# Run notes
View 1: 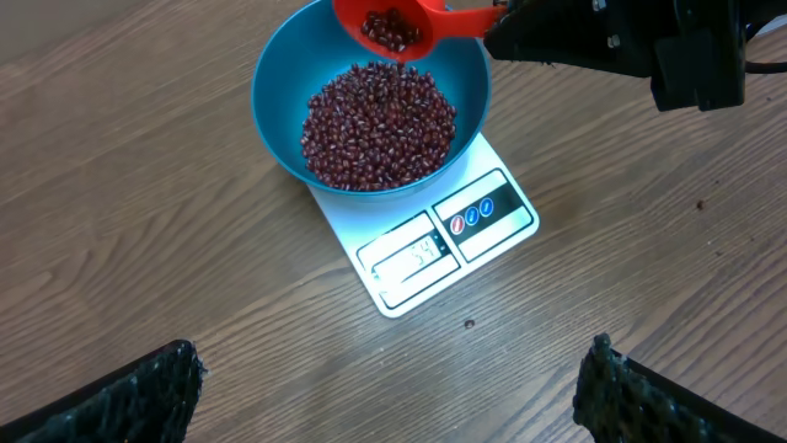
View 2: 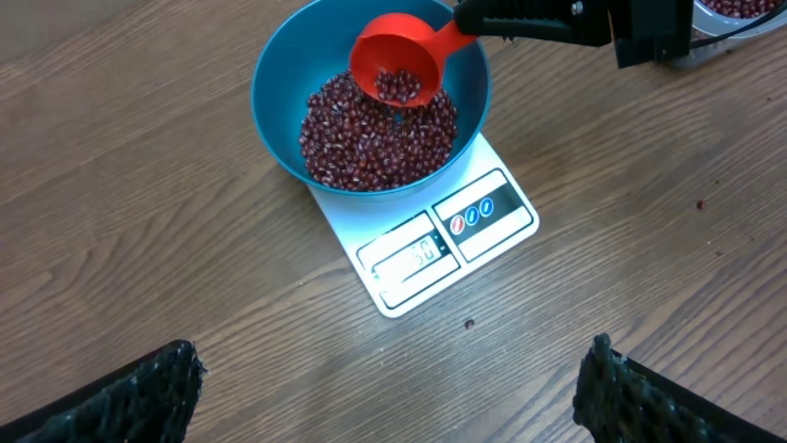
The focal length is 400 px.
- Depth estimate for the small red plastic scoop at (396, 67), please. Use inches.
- About 10.8 inches from the camera.
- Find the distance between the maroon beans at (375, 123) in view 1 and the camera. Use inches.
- The camera is 12.4 inches from the maroon beans at (375, 123) in view 1.
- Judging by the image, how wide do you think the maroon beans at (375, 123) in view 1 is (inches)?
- It's about 4.9 inches across.
